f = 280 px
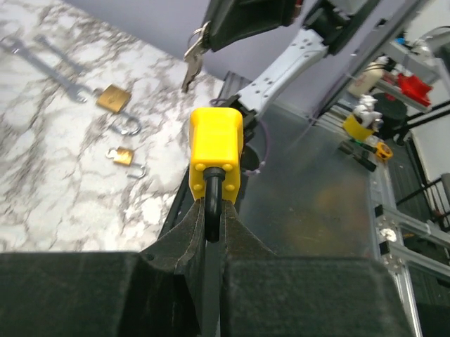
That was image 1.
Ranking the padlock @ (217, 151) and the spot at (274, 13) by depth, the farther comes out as the spot at (274, 13).
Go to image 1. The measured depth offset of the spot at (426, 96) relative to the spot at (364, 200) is 493 millimetres.
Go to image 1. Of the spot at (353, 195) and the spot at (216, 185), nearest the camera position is the spot at (216, 185).
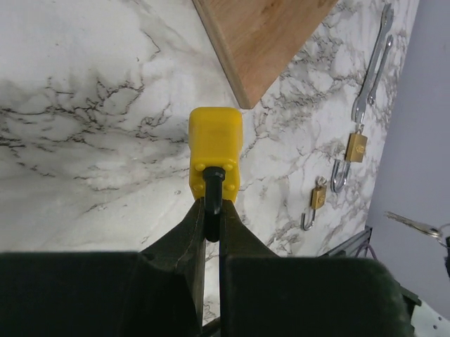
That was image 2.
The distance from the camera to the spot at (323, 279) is 32 millimetres.
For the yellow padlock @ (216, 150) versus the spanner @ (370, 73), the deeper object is the spanner.
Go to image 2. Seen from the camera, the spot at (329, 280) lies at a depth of 32 millimetres.
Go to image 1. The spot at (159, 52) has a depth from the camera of 780 millimetres.
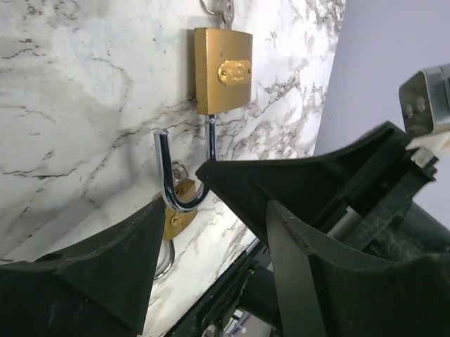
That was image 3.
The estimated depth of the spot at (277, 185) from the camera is 175 millimetres.
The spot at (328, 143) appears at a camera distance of 555 millimetres.
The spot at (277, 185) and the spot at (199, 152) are 70 millimetres apart.
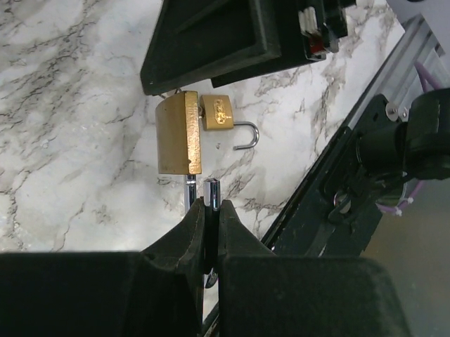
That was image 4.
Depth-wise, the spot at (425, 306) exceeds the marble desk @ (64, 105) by 190 millimetres.
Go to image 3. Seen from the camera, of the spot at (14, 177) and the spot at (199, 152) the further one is the spot at (199, 152).
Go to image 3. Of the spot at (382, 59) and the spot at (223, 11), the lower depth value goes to the spot at (223, 11).
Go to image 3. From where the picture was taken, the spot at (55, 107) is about 115 millimetres away.
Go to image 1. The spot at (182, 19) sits 738 millimetres from the camera.
